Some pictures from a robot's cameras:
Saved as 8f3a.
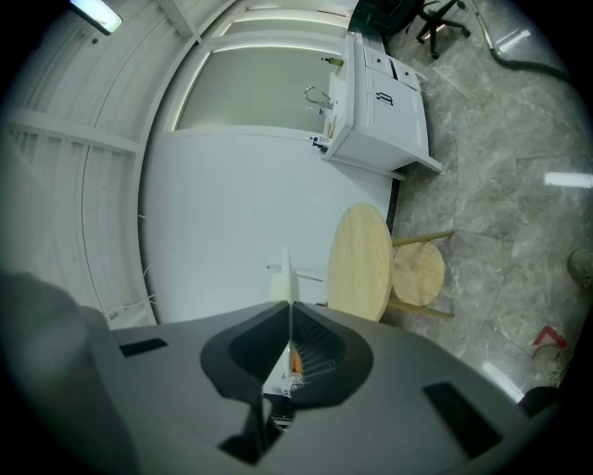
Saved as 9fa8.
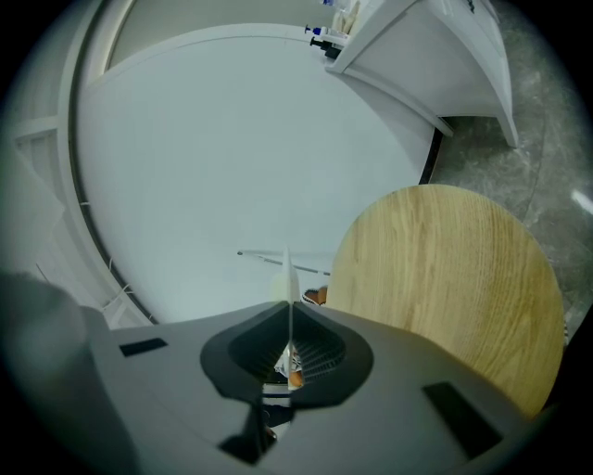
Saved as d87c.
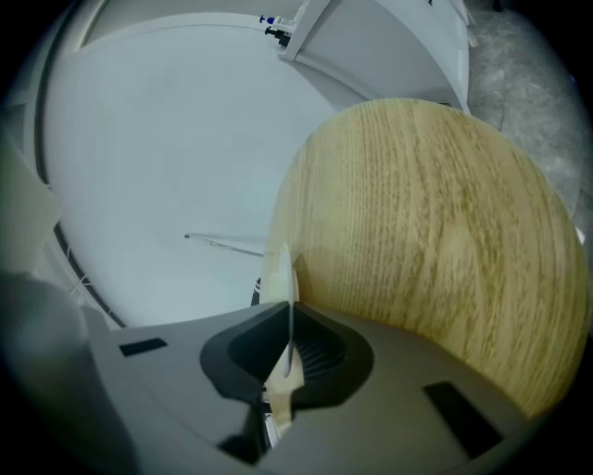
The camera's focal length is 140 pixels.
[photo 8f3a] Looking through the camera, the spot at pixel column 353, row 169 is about 111.4cm away.
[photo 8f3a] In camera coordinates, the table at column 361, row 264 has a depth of 47.0cm.
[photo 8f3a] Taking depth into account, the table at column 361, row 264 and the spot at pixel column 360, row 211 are 21.6cm apart.
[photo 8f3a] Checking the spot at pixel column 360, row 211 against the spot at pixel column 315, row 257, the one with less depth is the spot at pixel column 360, row 211.
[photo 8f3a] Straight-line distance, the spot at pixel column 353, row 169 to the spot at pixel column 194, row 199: 148.2cm.
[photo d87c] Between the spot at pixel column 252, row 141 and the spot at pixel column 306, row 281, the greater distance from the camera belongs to the spot at pixel column 252, row 141.
